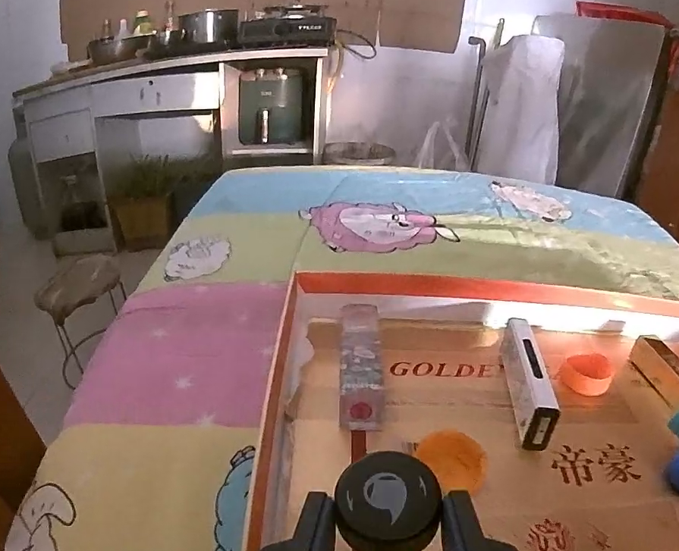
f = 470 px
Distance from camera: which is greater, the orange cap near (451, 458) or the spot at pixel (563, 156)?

spot at pixel (563, 156)

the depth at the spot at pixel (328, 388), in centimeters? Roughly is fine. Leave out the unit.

22

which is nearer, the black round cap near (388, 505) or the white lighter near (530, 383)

black round cap

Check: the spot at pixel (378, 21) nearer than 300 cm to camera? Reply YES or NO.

YES

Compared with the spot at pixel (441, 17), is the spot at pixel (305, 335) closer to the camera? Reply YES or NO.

YES

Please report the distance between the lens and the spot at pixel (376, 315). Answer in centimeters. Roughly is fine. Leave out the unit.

25

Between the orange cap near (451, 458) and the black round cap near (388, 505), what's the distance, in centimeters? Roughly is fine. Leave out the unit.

7

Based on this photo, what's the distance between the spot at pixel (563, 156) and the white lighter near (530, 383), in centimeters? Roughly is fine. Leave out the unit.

158

